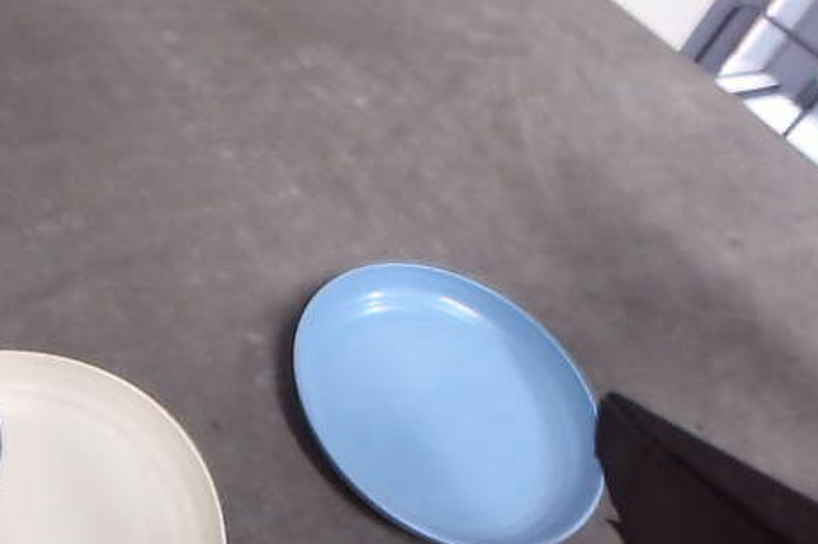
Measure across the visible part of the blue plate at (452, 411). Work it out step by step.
Actual size ≈ 20.0 cm
Opposite edges: (325, 284), (573, 532)
Apparent size = √((573 - 325)² + (532 - 284)²) = 351 px
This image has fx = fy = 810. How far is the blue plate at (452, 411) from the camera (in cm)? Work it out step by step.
Distance from the camera = focal length · actual size / apparent size = 810 · 20.0 / 351 = 46.2 cm
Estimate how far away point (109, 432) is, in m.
0.42
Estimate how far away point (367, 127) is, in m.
0.72
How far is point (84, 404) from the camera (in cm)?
42.2
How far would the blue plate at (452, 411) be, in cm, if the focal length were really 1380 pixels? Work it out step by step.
Distance from the camera = focal length · actual size / apparent size = 1380 · 20.0 / 351 = 78.6 cm
